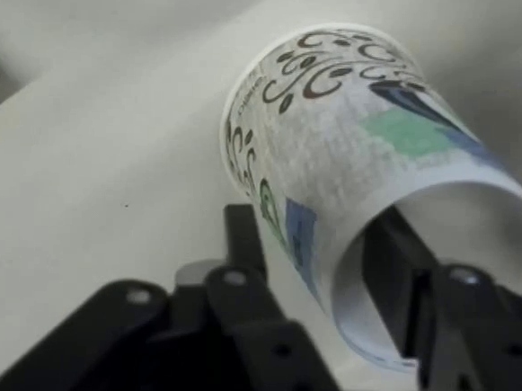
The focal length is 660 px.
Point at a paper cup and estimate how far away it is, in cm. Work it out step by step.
Location: (346, 141)
Endpoints: (287, 253), (464, 125)
Span in the image = √((464 - 287)² + (253 - 125)²) = 218 px
Actual span ≈ 6.2 cm
Depth = focal length · actual span / span in the image = 660 · 6.2 / 218 = 18.8 cm
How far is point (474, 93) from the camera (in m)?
0.275
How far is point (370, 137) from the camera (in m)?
0.185
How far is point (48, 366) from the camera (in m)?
0.101
